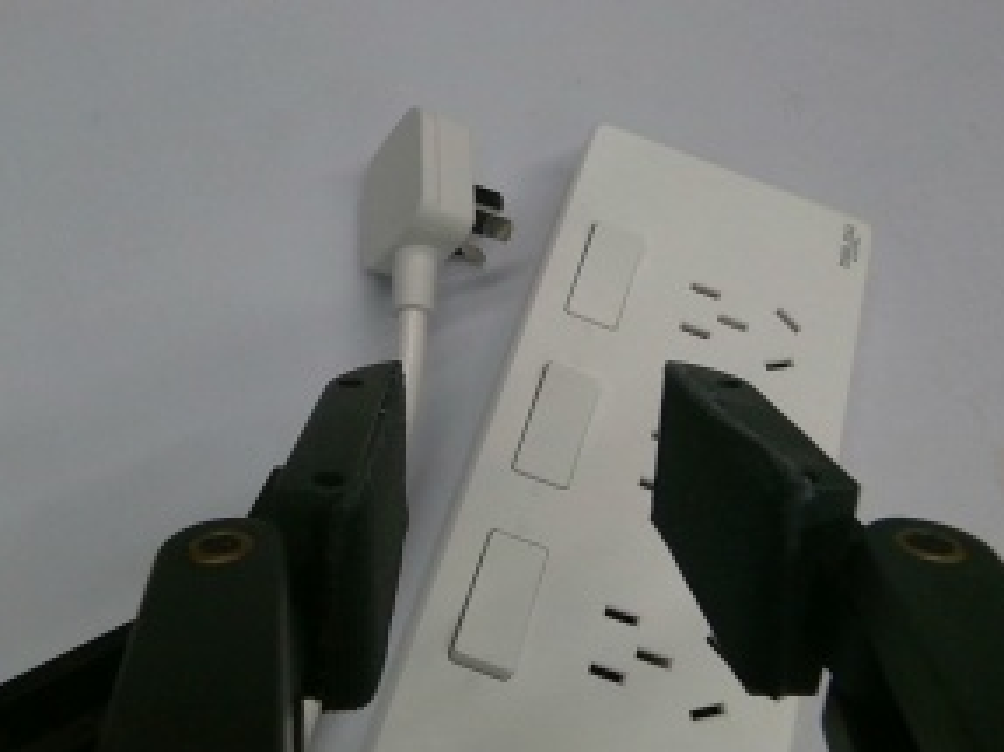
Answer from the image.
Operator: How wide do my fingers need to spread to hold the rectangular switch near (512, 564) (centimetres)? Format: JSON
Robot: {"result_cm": 1.3}
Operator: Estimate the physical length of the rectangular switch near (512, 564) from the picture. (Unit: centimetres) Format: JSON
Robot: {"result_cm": 2.8}
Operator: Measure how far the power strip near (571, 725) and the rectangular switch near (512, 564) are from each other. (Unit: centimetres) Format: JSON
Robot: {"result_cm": 3.5}
